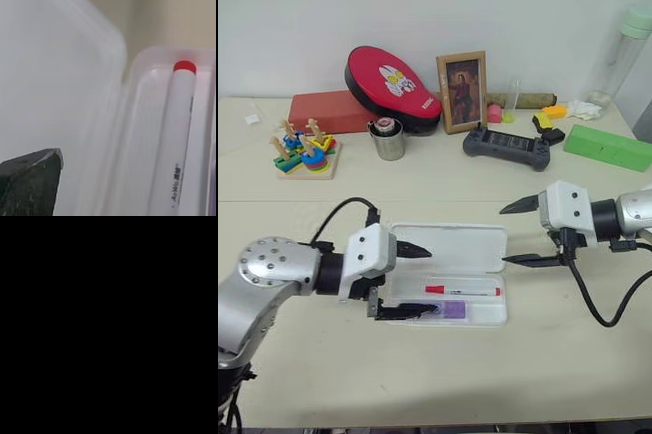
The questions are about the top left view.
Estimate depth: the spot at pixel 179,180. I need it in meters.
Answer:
about 0.194 meters
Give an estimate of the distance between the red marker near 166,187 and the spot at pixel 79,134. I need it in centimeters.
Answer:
about 4.9 centimeters
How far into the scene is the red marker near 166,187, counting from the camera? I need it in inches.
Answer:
about 7.6 inches
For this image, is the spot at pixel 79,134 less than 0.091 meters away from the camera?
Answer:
no
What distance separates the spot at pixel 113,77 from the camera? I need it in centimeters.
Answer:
about 23.2 centimeters
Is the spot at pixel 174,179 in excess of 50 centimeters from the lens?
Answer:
no
